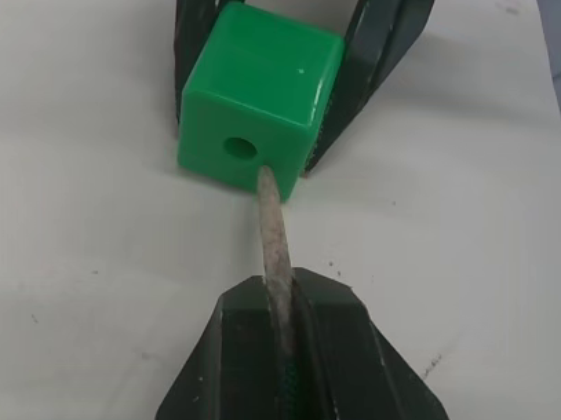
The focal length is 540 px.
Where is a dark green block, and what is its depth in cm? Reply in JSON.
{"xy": [262, 99], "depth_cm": 11.3}
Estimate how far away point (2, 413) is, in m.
0.103
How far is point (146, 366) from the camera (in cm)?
11.0
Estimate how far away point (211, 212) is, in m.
0.128
